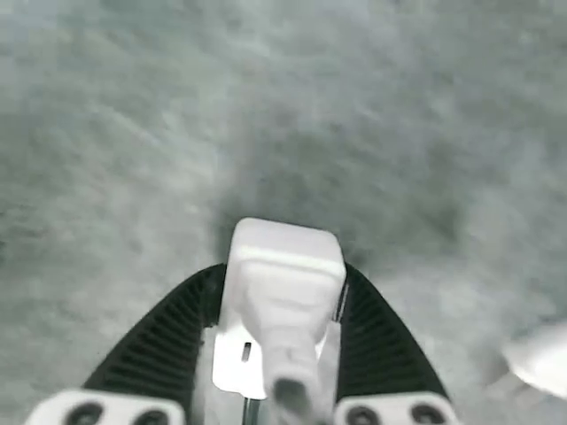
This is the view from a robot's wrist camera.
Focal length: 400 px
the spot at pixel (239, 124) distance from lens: 114 mm
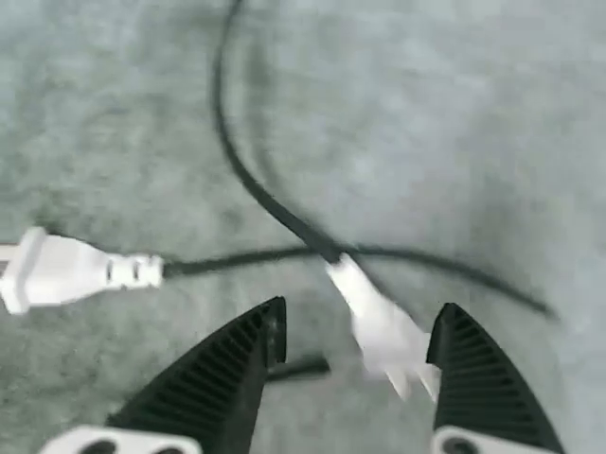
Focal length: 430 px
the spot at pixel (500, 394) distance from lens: 85 mm
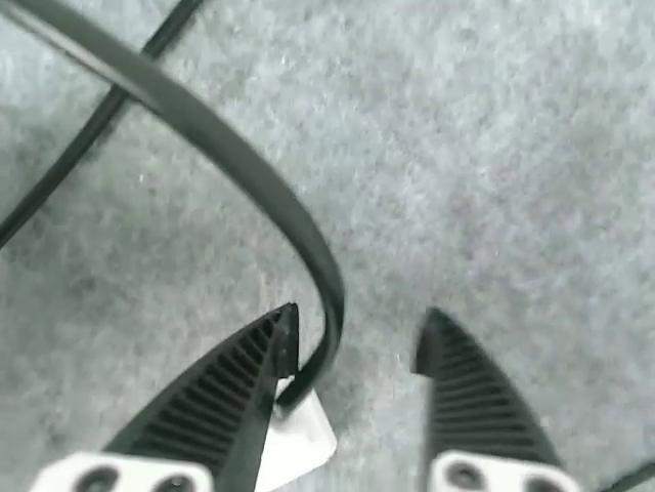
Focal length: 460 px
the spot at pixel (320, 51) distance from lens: 166 mm
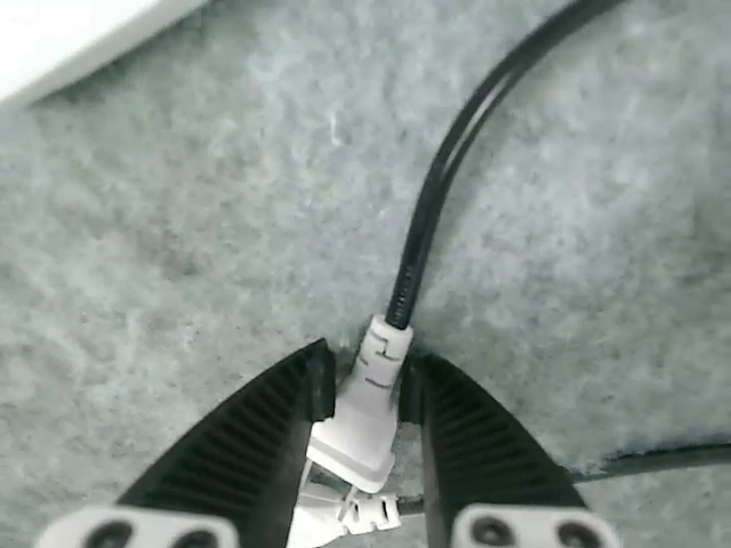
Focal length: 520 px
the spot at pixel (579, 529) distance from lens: 75 mm
